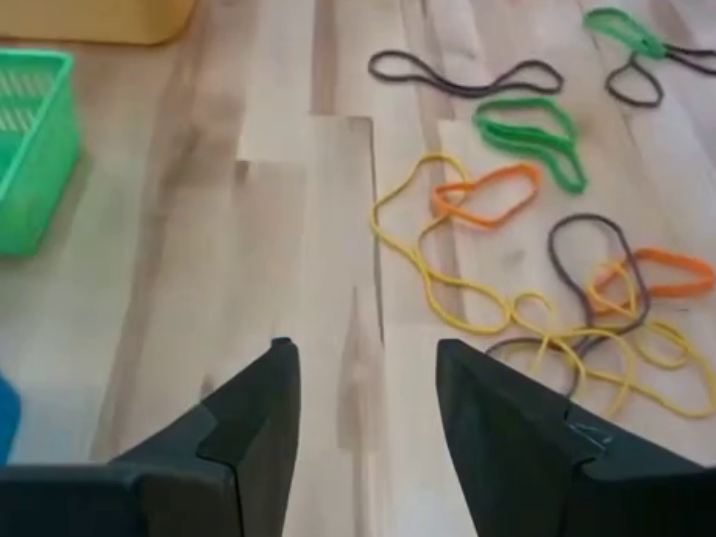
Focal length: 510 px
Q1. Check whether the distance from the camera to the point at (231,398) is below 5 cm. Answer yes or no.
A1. No.

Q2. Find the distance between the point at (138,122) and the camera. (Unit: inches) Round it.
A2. 13 in.

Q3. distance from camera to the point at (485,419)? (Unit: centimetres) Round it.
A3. 8 cm.

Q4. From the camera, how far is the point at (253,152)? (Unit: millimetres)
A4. 317 mm.

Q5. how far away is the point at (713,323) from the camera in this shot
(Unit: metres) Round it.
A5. 0.28 m.

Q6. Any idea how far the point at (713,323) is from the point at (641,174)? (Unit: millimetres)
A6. 107 mm.

